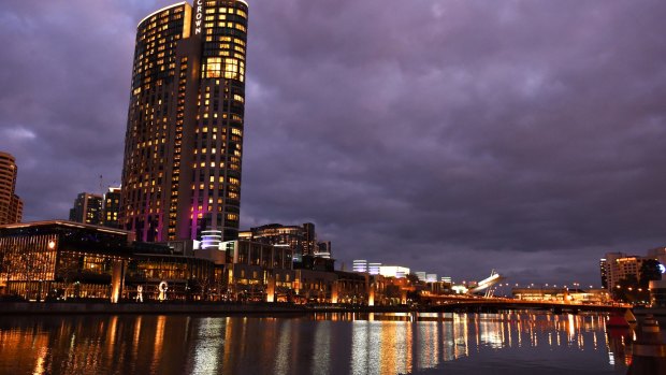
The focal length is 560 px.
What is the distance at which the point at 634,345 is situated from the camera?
37.4 ft

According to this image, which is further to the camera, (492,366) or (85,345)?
(85,345)

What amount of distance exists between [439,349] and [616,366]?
14577 mm

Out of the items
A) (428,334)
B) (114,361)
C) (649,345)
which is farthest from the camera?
(428,334)

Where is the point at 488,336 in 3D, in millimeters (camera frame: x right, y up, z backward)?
(18653, -17943, -66938)

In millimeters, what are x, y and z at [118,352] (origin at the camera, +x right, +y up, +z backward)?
(-13826, -10673, -35938)

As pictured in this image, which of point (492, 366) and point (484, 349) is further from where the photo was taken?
point (484, 349)

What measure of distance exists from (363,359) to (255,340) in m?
17.3

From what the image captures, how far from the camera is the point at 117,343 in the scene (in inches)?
1698

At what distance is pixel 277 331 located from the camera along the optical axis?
66.8 meters

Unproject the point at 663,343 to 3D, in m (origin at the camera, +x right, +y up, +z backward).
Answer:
(6.41, -3.02, -10.81)

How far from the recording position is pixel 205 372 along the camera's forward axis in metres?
27.7

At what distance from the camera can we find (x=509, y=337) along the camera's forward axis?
6612cm

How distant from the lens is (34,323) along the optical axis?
65125 millimetres

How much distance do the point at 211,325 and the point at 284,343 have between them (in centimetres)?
3179

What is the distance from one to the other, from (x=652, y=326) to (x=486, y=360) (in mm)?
28101

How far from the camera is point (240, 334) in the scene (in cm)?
5875

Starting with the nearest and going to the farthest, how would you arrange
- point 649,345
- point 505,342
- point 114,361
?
1. point 649,345
2. point 114,361
3. point 505,342

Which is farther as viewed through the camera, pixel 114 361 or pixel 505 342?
pixel 505 342

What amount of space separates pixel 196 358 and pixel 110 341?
14673mm

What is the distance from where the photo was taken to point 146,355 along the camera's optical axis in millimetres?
35094

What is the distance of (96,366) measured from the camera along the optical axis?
2869 centimetres

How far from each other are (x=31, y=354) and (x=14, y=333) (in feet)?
62.3
